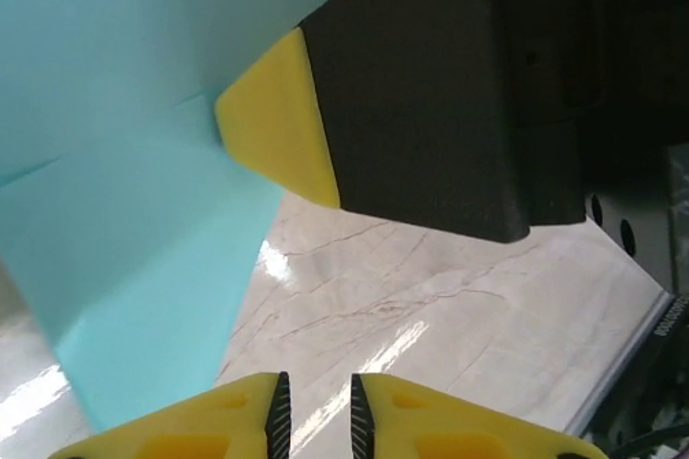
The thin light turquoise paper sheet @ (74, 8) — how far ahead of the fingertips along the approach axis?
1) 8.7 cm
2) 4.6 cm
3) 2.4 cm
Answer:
2
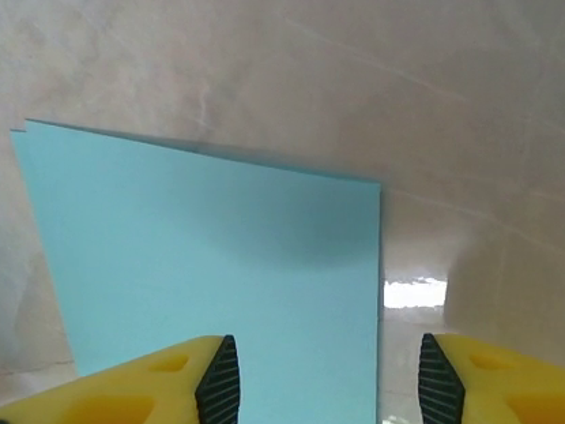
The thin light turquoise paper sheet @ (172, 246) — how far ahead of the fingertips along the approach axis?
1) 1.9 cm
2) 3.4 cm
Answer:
2
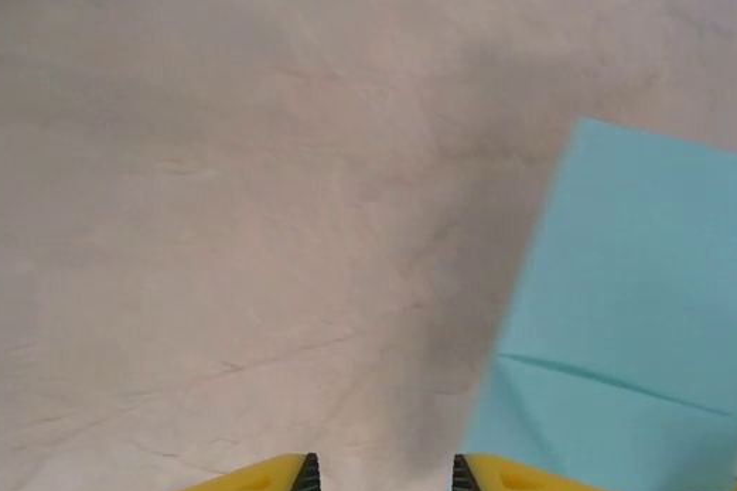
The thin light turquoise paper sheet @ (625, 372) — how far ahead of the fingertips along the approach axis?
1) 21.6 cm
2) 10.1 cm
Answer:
2
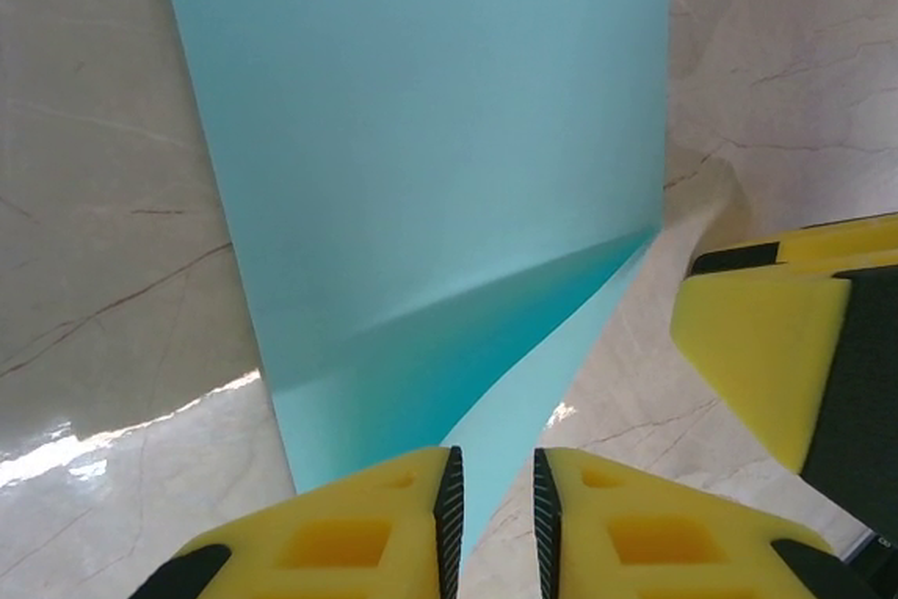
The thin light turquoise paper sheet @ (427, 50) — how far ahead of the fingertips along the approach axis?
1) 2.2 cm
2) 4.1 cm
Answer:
2
